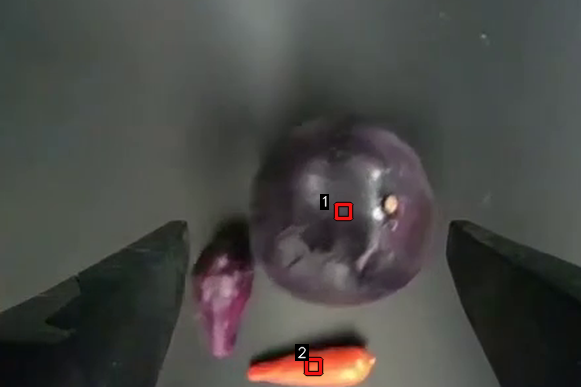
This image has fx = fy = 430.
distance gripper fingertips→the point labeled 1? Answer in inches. Something like 1.0 inches.
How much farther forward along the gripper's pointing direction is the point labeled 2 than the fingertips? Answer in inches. 2.0 inches forward.
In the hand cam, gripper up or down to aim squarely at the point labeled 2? Should be down.
